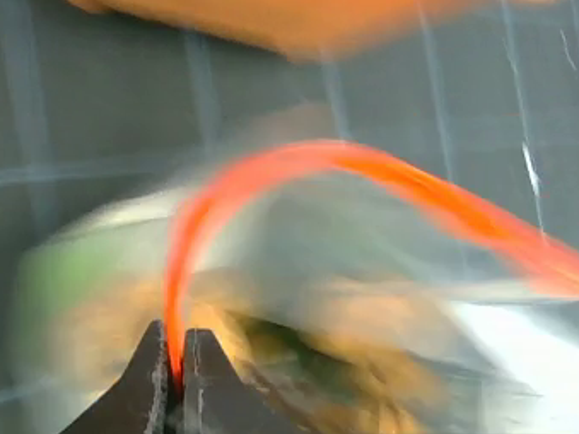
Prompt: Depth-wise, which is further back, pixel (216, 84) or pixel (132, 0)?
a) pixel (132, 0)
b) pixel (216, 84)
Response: b

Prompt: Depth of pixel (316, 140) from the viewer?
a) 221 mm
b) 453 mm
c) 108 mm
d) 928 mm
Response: b

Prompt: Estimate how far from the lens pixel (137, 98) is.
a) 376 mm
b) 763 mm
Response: a

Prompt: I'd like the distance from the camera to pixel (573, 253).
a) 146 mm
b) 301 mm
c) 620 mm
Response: c

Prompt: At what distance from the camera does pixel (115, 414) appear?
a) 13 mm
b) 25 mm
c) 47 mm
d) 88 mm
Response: d

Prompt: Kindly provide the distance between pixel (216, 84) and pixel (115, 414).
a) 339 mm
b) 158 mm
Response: a

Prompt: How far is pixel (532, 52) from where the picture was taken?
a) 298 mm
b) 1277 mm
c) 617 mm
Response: c

